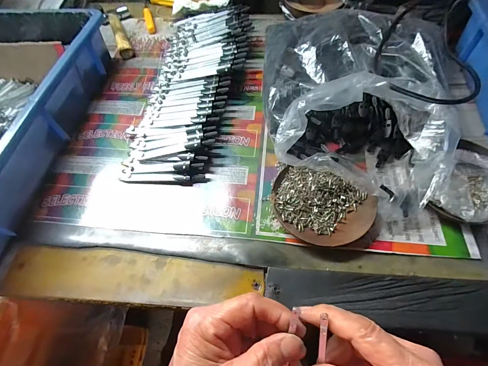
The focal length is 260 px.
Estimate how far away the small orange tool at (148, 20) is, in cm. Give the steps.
Opposite edges: (145, 7), (152, 34)
True span across the view: about 5.7 cm
Apparent span = sqrt((152 - 145)^2 + (34 - 7)^2) = 28 px
Depth = focal length * true span / apparent span = 260 * 5.7 / 28 = 52.9 cm
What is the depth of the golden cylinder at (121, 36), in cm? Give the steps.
Opposite edges: (110, 13), (129, 59)
True span across the view: about 9.6 cm
Apparent span = sqrt((129 - 110)^2 + (59 - 13)^2) = 50 px
Depth = focal length * true span / apparent span = 260 * 9.6 / 50 = 49.9 cm
